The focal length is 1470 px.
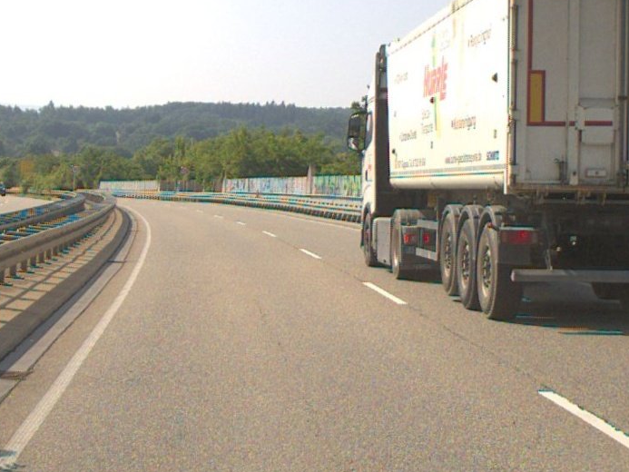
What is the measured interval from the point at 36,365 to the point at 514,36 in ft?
20.3

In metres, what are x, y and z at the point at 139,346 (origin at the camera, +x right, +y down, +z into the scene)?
(-1.62, 0.97, 13.57)

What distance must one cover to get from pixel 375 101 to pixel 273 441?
63.1 ft

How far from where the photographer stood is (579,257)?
1509 cm

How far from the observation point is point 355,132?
27736 mm

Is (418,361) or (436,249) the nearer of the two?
(418,361)

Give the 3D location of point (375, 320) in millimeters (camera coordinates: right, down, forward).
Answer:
(674, 897, 16400)

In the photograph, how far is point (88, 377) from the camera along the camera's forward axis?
11434 millimetres

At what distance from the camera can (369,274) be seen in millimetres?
24596

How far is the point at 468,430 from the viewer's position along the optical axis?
9.27m

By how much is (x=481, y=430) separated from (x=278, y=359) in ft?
12.2

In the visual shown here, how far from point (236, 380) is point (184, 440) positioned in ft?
8.65

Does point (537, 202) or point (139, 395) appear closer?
point (139, 395)

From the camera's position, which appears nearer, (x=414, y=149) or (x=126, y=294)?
(x=126, y=294)

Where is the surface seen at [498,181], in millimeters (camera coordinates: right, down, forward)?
(2035, -579, 16283)

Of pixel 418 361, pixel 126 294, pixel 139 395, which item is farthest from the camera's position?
pixel 126 294

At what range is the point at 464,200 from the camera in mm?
21593

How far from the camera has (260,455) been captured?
329 inches

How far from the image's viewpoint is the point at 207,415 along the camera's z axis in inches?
380

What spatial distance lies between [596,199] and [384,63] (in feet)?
28.9

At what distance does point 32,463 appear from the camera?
26.2ft

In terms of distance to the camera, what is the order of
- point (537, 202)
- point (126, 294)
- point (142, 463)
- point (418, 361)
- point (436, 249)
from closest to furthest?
1. point (142, 463)
2. point (418, 361)
3. point (537, 202)
4. point (126, 294)
5. point (436, 249)

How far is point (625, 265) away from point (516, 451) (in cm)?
932
